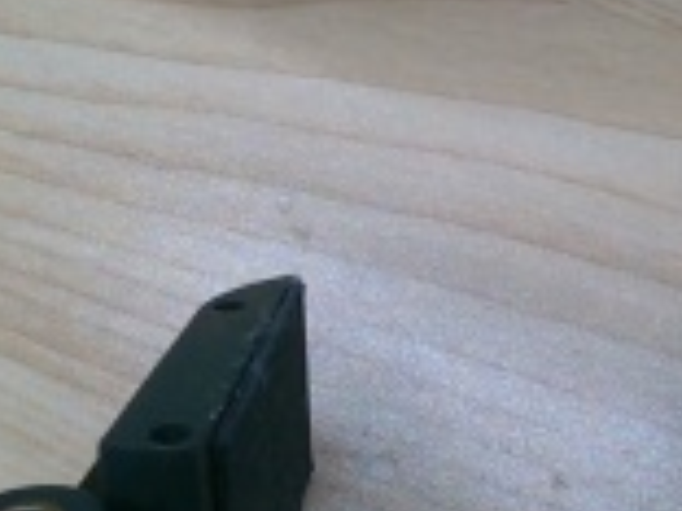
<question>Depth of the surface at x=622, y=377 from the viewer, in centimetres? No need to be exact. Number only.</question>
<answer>11</answer>
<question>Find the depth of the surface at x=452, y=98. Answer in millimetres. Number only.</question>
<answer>136</answer>
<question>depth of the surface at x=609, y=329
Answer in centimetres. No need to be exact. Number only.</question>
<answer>11</answer>
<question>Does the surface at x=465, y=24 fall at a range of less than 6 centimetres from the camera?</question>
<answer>nope</answer>
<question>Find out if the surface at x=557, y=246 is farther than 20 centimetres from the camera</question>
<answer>nope</answer>
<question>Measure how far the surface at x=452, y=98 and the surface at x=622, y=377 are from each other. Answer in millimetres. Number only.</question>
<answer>49</answer>
